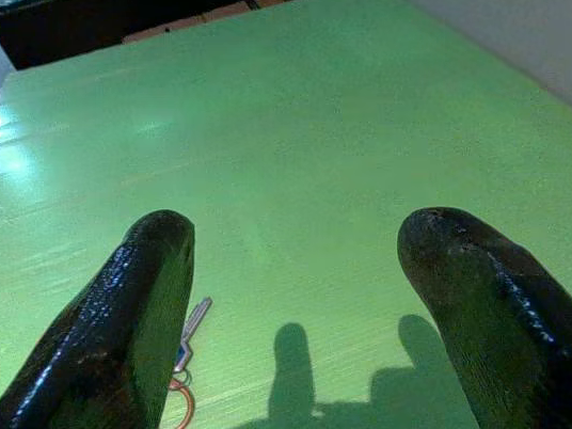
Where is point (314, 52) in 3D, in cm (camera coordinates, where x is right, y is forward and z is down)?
(2.7, 41.6, -15.6)

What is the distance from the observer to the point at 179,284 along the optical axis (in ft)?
0.284

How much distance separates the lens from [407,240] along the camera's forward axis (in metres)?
0.104

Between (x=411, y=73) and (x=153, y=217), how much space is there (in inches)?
12.71

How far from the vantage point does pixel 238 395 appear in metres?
0.196

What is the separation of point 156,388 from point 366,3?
1.624 ft

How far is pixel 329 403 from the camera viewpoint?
189 millimetres

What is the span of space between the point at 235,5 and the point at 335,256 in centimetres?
73.0

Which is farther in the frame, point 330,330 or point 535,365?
point 330,330

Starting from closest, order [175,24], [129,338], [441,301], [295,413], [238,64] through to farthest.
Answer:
[129,338] < [441,301] < [295,413] < [238,64] < [175,24]

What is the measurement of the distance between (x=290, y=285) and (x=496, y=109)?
204 millimetres

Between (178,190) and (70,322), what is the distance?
244mm

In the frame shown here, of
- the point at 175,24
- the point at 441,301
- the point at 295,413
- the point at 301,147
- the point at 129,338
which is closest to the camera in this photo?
the point at 129,338

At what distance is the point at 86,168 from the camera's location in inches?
13.19

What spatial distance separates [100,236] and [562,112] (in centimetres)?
32.1

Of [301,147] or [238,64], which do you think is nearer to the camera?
[301,147]

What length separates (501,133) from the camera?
11.57 inches

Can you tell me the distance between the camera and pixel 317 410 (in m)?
0.188

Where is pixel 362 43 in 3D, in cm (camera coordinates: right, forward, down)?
(7.3, 41.5, -16.5)

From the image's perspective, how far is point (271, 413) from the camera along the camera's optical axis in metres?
0.189

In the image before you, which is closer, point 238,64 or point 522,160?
point 522,160

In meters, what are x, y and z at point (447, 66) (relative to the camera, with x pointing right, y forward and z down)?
(0.135, 0.363, -0.124)

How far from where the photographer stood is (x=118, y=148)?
0.346m
